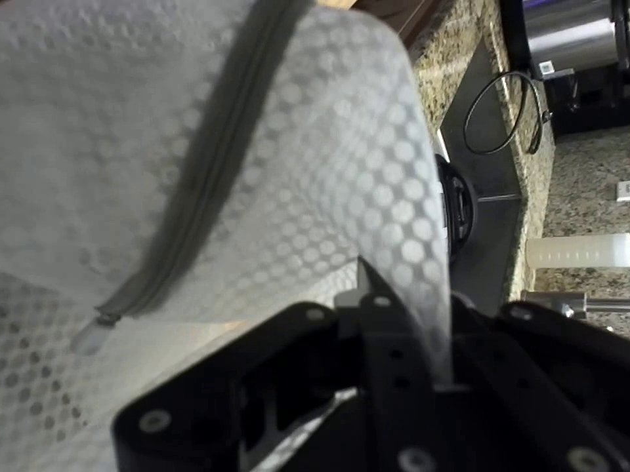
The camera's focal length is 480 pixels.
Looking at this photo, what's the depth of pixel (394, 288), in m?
Somewhere near 0.13m.
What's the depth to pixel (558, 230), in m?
1.12m, roughly.
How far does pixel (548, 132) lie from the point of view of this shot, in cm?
Approximately 131cm.
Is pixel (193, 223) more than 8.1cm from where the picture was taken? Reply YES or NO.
YES
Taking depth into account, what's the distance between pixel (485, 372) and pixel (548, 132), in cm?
~139cm
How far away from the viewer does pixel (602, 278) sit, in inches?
Around 38in.
